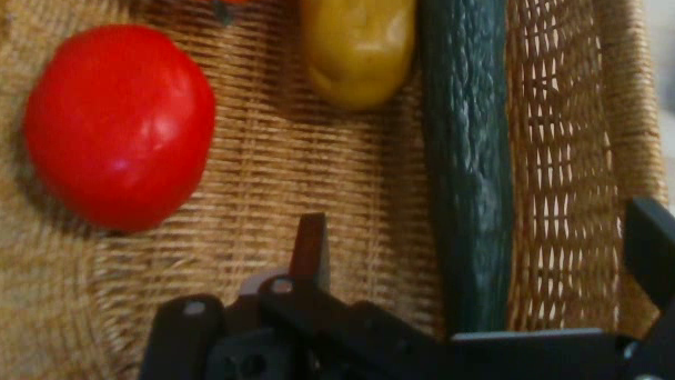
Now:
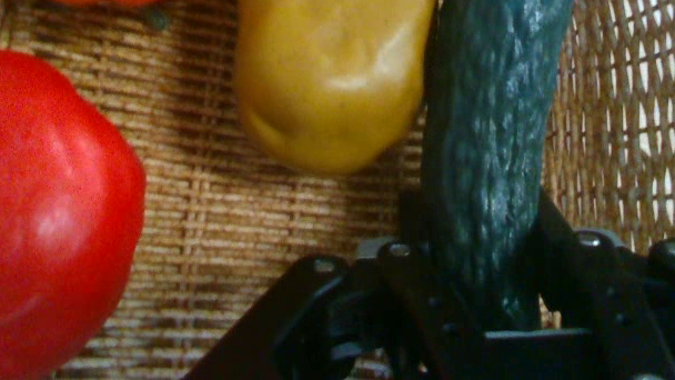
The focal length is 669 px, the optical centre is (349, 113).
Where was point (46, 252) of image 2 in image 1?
[160, 134]
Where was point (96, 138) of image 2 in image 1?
[187, 73]
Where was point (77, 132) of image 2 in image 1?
[177, 69]
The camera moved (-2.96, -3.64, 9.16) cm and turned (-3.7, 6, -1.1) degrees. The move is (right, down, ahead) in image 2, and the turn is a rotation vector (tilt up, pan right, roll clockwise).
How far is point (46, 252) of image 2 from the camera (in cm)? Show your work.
Same point in image 1: (160, 134)
Lens distortion: small
Corrected for the turn = (160, 134) rotated by (3.7, -6, 1.1) degrees = (82, 86)
Parallax in y = 86 − 252 = -166 px
Pixels from centre = 86 − 113 = -27 px
Depth = (focal length × move down − pixels from centre × move ahead) ÷ parallax = (669 × (-3.64) − (-27) × 9.16) ÷ (-166) = (-2435.16 − (-247.32)) ÷ (-166) = -2187.84 ÷ (-166) = 13.2 cm
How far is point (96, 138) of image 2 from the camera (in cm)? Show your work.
Same point in image 1: (187, 73)
Lens distortion: small
Corrected for the turn = (187, 73) rotated by (3.7, -6, 1.1) degrees = (111, 23)
Parallax in y = 23 − 138 = -115 px
Pixels from centre = 23 − 113 = -90 px
Depth = (focal length × move down − pixels from centre × move ahead) ÷ parallax = (669 × (-3.64) − (-90) × 9.16) ÷ (-115) = (-2435.16 − (-824.4)) ÷ (-115) = -1610.76 ÷ (-115) = 14.0 cm
